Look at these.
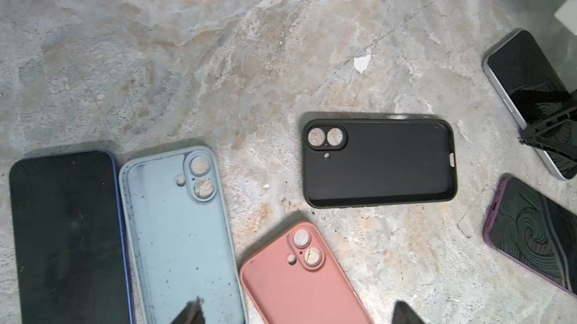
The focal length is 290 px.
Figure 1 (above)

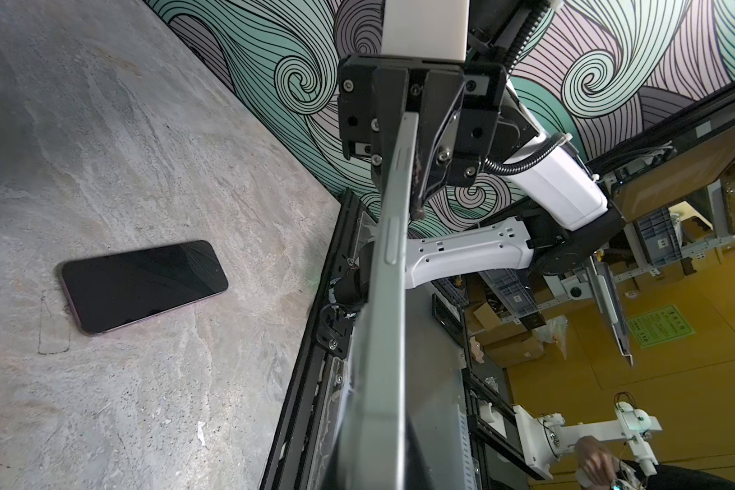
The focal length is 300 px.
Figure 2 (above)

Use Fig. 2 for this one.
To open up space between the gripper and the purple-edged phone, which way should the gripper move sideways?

right

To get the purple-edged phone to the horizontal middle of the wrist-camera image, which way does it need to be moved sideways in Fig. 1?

left

